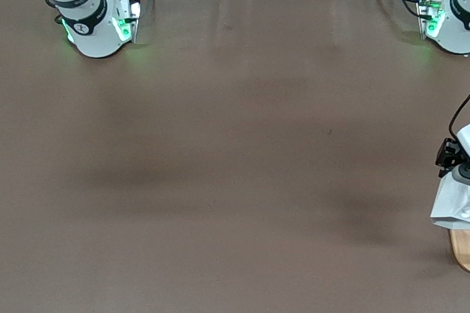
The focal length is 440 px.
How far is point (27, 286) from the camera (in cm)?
107.1
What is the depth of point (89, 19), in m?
1.174
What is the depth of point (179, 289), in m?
1.062
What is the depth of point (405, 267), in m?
1.064
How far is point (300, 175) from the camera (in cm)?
115.3
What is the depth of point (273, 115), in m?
1.222
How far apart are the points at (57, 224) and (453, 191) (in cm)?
94.8
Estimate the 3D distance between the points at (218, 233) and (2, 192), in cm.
59.0
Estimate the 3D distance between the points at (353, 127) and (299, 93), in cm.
18.2
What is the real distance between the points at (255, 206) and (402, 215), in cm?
37.7
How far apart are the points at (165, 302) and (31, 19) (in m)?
0.982
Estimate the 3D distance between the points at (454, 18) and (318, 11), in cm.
38.8
